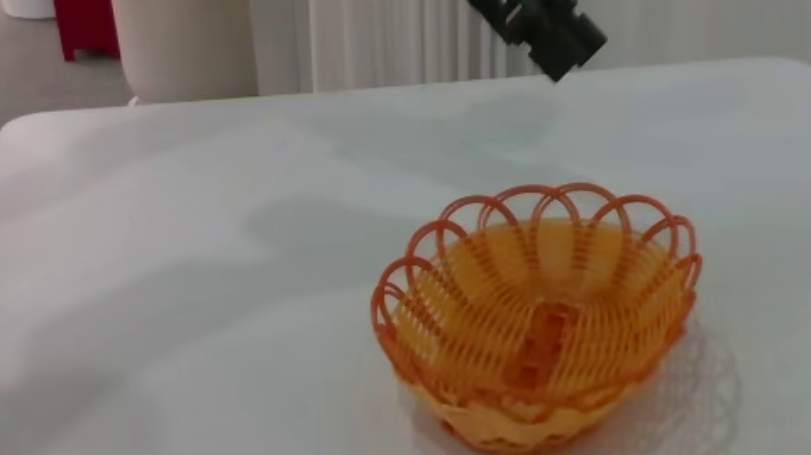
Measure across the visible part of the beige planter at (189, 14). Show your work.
True span ~ 28.0 cm
Endpoints: (116, 21), (247, 9)
Span in pixels = sqrt((247 - 116)**2 + (21 - 9)**2) = 132 px
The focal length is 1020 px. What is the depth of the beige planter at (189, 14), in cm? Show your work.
Distance = focal length * true span / span in pixels = 1020 * 28.0 / 132 = 216.4 cm
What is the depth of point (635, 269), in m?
0.449
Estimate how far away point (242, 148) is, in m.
0.649
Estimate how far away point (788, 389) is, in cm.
42.6
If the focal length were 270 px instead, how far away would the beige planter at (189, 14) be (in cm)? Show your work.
Distance = focal length * true span / span in pixels = 270 * 28.0 / 132 = 57.3 cm
